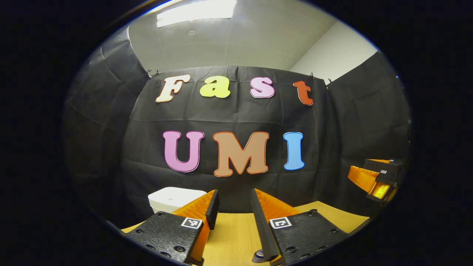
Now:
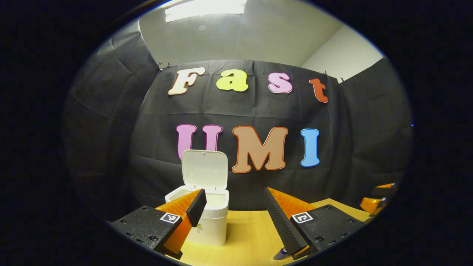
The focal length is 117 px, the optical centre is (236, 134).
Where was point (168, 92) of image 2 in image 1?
[156, 100]
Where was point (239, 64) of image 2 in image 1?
[223, 70]
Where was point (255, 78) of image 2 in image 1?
[237, 83]
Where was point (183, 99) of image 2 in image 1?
[169, 106]
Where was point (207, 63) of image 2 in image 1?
[192, 70]
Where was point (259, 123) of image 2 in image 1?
[240, 128]
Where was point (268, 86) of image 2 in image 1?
[250, 91]
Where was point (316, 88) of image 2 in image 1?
[300, 90]
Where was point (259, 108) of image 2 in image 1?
[240, 113]
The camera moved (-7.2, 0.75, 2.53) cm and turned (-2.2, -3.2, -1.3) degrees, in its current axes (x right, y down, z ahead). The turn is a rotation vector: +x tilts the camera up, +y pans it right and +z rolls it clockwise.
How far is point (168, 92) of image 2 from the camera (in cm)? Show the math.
In image 1: (156, 100)
Lens distortion: too large to triangulate
Depth ≈ 73.4 cm
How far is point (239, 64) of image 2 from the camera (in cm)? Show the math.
In image 1: (223, 70)
Lens distortion: too large to triangulate
Depth ≈ 78.5 cm
